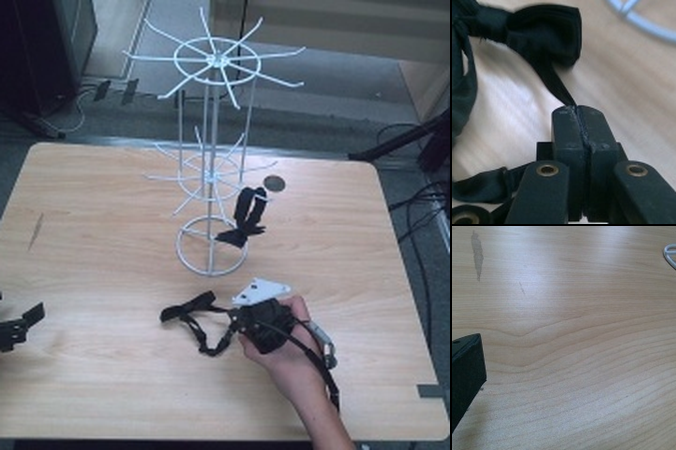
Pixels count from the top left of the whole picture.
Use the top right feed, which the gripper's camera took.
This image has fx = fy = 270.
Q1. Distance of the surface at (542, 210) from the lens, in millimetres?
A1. 58 mm

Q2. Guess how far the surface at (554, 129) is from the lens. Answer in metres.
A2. 0.092 m

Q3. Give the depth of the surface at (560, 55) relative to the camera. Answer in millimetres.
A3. 147 mm

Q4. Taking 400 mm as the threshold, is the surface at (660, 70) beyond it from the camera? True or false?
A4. false

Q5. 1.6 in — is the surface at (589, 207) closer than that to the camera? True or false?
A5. false

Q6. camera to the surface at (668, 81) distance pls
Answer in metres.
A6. 0.162 m

